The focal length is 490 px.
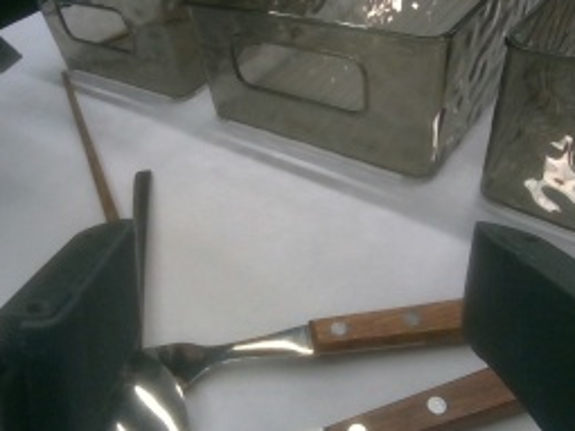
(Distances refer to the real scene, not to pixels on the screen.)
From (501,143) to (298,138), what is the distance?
0.369ft

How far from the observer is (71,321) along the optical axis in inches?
2.59

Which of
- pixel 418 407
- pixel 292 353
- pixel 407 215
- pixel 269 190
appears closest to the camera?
pixel 418 407

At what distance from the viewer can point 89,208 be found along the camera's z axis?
27.1 centimetres

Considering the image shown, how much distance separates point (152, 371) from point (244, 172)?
0.419 ft

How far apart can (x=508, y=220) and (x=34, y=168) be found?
0.908 feet

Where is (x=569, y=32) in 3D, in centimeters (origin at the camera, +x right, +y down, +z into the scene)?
(13.7, -8.9, 24.6)

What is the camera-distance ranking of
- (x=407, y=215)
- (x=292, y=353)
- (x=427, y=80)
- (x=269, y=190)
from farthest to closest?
(x=269, y=190) > (x=407, y=215) > (x=427, y=80) > (x=292, y=353)

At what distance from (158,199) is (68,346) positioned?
20.9 cm

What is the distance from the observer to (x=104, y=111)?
34.8 cm

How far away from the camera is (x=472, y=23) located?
8.34 inches

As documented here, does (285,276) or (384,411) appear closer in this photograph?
(384,411)

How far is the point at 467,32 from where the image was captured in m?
0.212

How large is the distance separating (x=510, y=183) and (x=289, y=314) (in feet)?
0.367

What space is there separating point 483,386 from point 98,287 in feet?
0.445

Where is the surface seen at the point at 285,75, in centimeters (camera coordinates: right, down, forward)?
(-0.2, -7.8, 27.3)

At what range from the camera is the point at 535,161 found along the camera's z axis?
205 millimetres

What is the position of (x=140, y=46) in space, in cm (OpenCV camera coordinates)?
(-10.0, -11.5, 32.7)

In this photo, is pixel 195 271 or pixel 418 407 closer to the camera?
pixel 418 407

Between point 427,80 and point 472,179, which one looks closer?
point 427,80

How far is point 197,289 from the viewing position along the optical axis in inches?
8.68

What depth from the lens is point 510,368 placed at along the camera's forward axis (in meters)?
0.089

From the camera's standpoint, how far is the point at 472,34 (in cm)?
21.8
